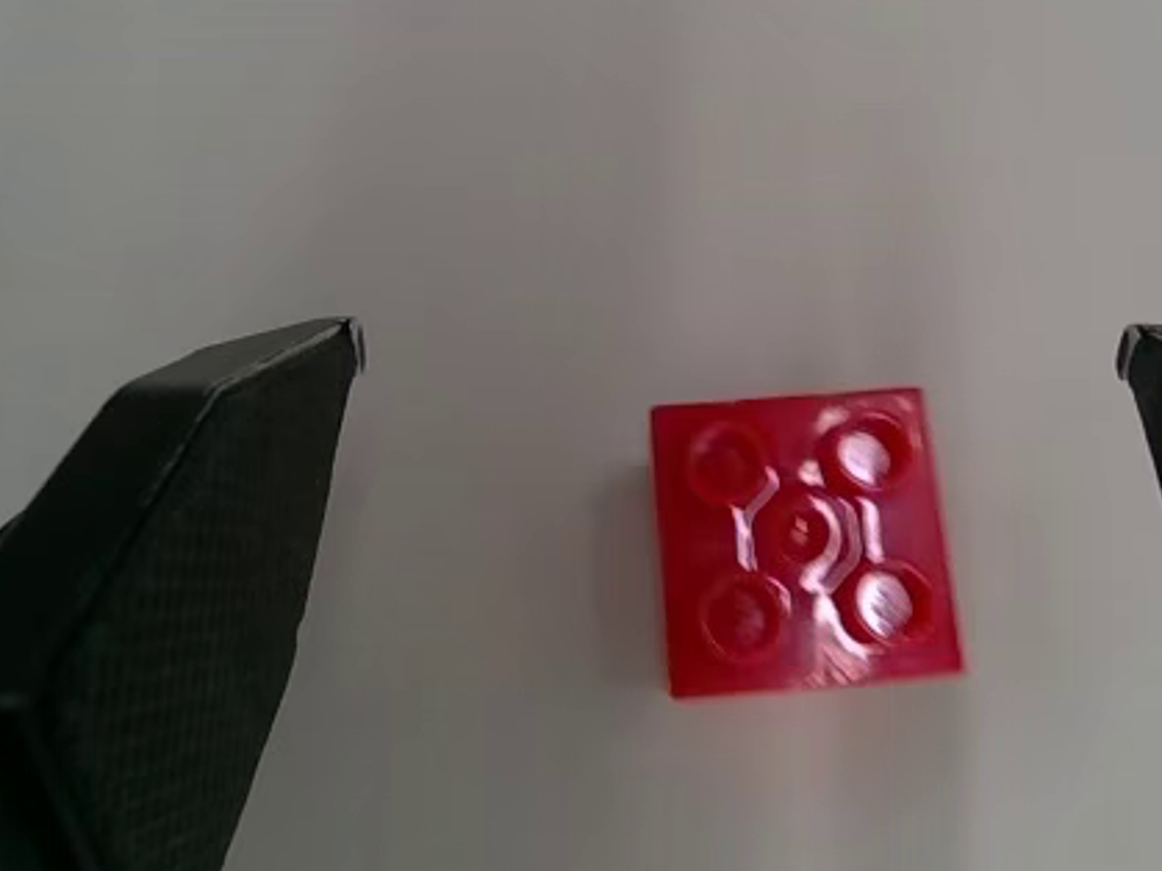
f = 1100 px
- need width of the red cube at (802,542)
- 3.1 cm.
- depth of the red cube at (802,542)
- 11.8 cm.
